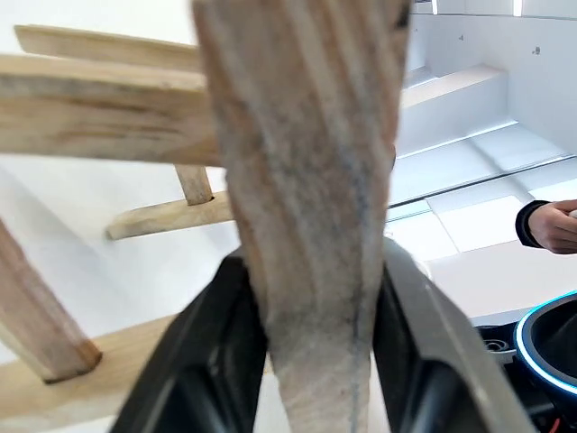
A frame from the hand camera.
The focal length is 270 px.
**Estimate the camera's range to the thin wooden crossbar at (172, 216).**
17.0cm

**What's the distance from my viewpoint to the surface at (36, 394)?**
9.2cm

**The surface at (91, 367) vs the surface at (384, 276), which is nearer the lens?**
The surface at (384, 276)

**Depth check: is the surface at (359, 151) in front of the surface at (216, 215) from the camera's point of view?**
Yes

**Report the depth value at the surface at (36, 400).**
9.1cm

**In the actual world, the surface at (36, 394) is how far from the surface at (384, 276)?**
12.3cm

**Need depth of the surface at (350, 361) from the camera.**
7.2cm

